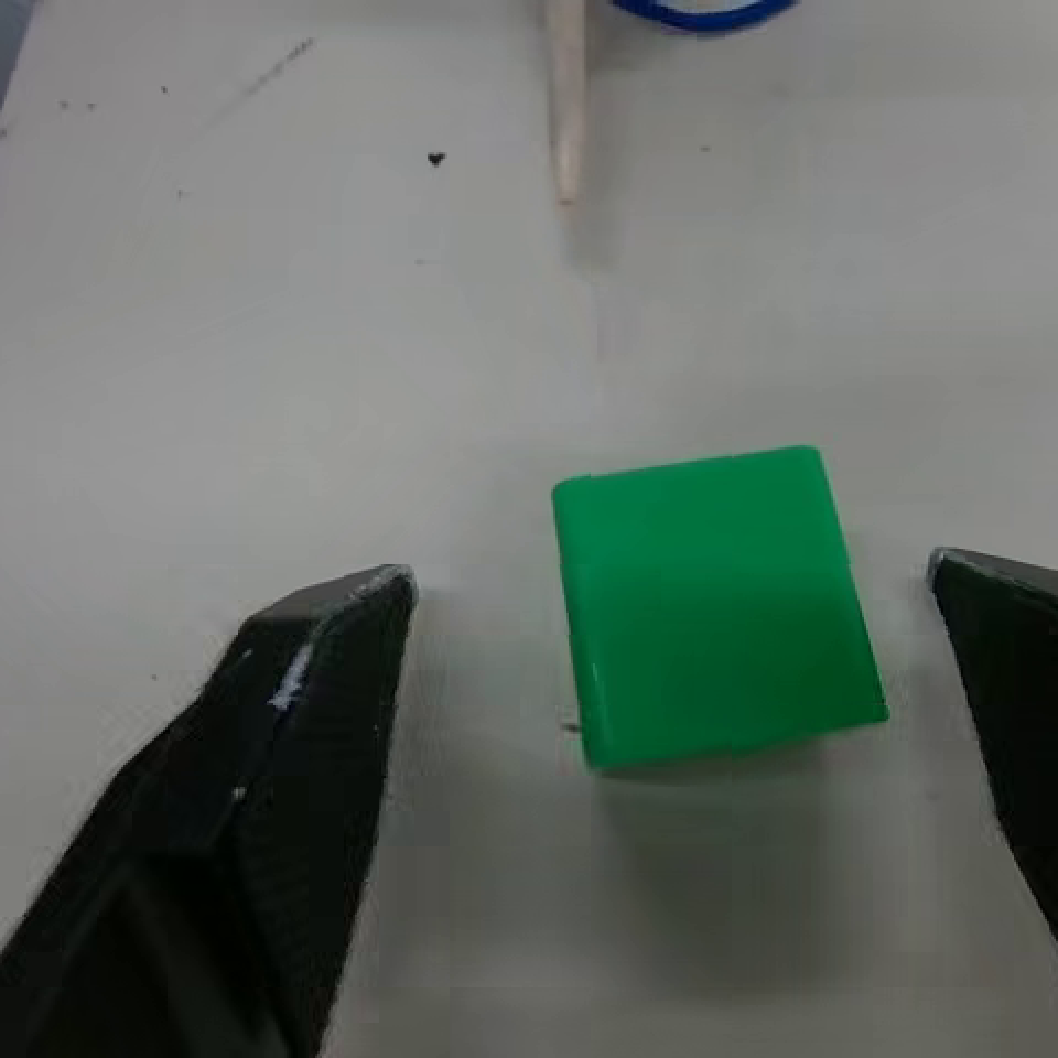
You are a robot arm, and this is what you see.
The green block lies at roughly eighty-seven millimetres from the camera.
Width-wise, the green block comes in at twenty-nine millimetres.
